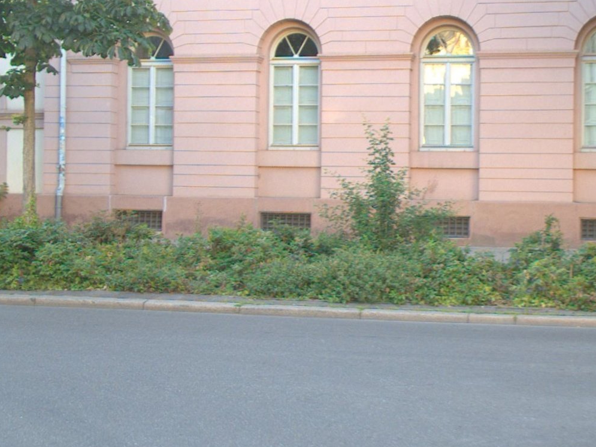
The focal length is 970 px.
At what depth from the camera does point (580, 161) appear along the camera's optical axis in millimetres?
17476

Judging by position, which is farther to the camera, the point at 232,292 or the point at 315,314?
the point at 232,292

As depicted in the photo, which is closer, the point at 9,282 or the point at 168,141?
the point at 9,282

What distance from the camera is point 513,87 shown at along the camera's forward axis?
17.6 meters

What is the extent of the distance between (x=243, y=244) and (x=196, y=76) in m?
6.64

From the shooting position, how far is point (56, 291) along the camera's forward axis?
1273 cm

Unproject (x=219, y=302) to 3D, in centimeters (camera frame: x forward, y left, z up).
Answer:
(1203, 95, -92)

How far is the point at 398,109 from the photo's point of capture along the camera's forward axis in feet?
60.0

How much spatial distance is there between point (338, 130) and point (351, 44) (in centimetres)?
160

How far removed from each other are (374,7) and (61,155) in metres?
7.04

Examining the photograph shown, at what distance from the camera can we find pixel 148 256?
1345cm

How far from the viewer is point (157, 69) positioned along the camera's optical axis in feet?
65.9

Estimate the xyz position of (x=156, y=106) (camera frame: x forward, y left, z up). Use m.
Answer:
(20.26, 2.91, 2.30)

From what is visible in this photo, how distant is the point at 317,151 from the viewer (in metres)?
18.9

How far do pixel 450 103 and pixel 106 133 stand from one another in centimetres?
700

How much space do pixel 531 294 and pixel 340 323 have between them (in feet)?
8.78

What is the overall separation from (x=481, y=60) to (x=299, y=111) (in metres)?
3.79

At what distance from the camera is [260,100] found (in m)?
19.2

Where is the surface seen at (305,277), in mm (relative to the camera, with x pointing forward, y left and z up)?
(12560, -104, -659)

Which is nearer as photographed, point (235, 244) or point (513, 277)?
point (513, 277)

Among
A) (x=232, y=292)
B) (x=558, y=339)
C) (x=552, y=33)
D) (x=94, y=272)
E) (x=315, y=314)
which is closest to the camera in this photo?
(x=558, y=339)

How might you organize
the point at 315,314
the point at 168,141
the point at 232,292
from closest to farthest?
the point at 315,314 < the point at 232,292 < the point at 168,141

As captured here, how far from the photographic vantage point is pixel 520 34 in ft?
57.5
